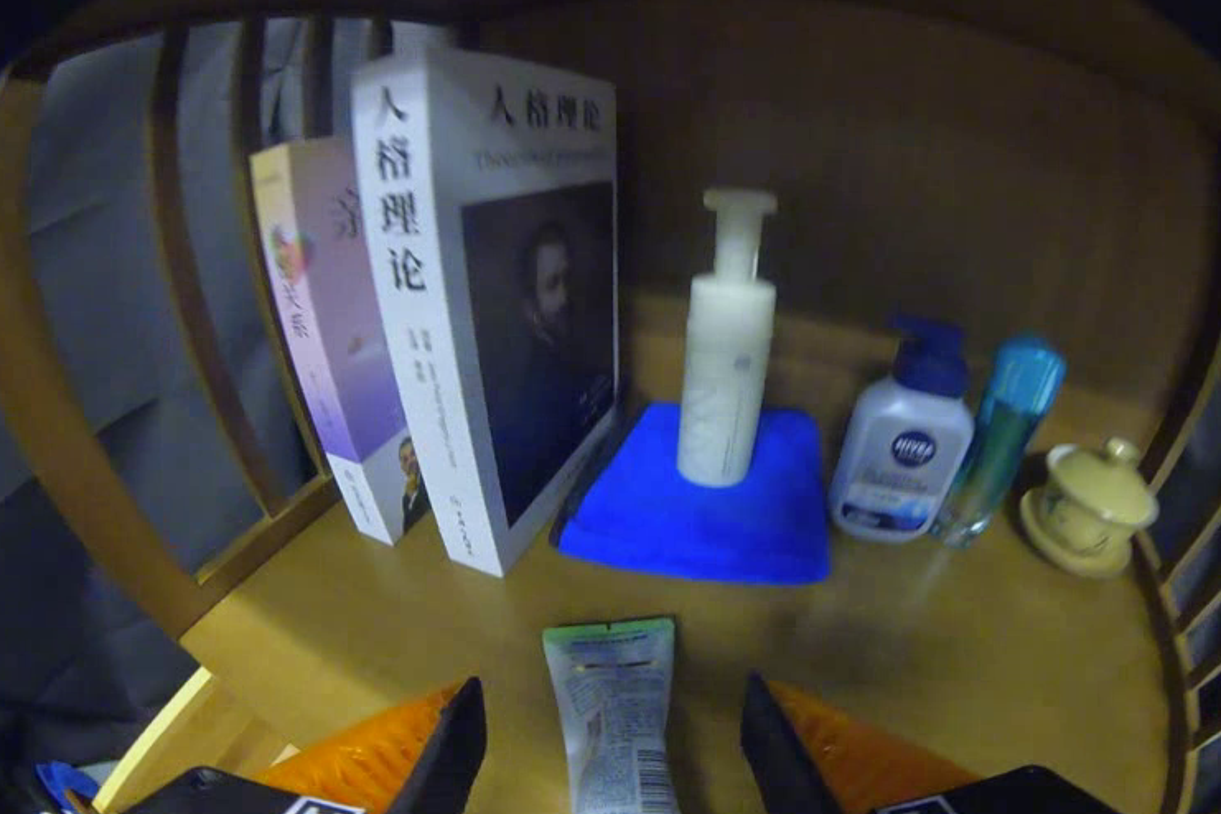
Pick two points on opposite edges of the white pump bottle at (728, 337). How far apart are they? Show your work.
Physical size ≈ 4.0 cm
Opposite edges: (686, 333), (770, 342)
Size in pixels = sqrt((770 - 686)^2 + (342 - 333)^2) = 84 px
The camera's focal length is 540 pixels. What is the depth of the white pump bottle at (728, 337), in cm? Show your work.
Distance = focal length * physical size / size in pixels = 540 * 4.0 / 84 = 25.7 cm
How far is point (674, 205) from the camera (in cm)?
29.5
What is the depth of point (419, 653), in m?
0.221
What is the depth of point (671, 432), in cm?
33.6
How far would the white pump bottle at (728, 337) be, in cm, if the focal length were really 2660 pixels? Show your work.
Distance = focal length * physical size / size in pixels = 2660 * 4.0 / 84 = 126.7 cm
